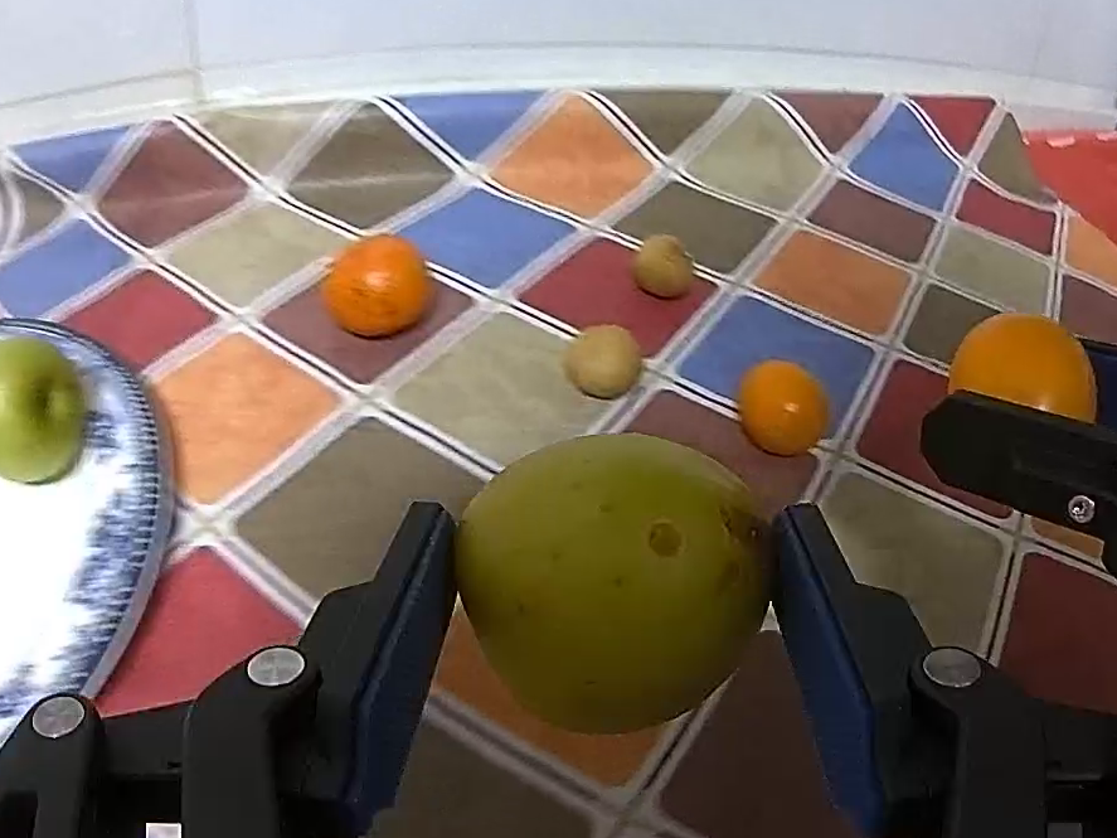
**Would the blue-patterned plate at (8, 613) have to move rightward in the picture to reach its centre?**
Yes

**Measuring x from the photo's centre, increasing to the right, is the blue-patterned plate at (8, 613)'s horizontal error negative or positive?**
Negative

